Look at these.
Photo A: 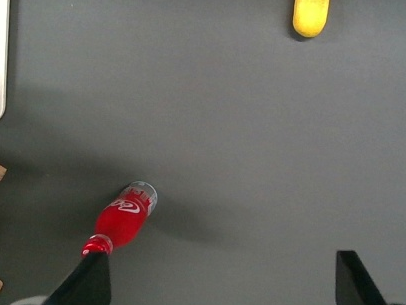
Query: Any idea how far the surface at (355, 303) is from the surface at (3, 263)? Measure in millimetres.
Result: 672 mm
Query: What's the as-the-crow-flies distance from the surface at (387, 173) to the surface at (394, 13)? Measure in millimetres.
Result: 242 mm
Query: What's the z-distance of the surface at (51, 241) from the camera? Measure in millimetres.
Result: 646 mm
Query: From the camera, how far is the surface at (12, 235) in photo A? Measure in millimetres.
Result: 650 mm
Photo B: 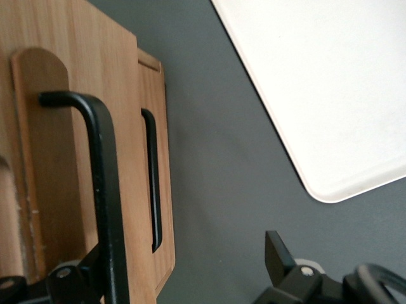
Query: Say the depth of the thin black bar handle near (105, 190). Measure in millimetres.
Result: 114 mm
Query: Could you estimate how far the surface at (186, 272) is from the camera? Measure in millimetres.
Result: 427 mm
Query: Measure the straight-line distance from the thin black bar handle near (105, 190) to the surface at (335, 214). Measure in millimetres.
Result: 350 mm
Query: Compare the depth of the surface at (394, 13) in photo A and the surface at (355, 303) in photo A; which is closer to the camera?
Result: The surface at (355, 303) in photo A
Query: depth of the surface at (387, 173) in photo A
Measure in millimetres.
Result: 576 mm
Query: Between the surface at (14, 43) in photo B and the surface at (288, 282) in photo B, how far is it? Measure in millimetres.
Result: 165 mm
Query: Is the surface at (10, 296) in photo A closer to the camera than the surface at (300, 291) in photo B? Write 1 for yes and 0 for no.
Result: 0
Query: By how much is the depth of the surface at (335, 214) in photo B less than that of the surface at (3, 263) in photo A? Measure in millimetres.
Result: 303 mm
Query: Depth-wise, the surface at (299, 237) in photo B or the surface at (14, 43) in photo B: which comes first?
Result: The surface at (14, 43) in photo B
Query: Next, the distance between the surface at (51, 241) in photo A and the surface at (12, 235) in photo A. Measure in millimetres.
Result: 62 mm
